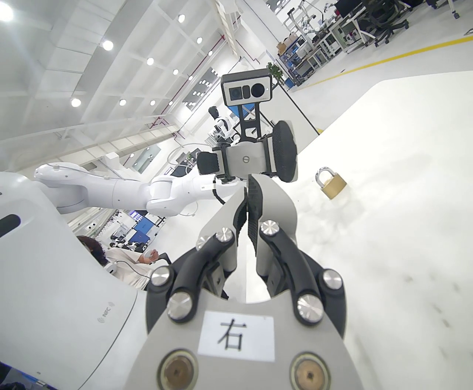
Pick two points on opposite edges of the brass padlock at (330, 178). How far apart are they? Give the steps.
True size ≈ 4.1 cm
Opposite edges: (321, 188), (337, 173)
Apparent size = √((337 - 321)² + (188 - 173)²) = 22 px
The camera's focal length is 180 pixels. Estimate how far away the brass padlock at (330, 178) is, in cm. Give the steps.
Distance from the camera = focal length × true size / apparent size = 180 × 4.1 / 22 = 33.5 cm
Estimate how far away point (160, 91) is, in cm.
545.7
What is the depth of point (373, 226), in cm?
24.6
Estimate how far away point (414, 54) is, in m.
1.854
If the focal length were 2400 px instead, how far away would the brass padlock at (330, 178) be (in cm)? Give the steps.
Distance from the camera = focal length × true size / apparent size = 2400 × 4.1 / 22 = 447.3 cm
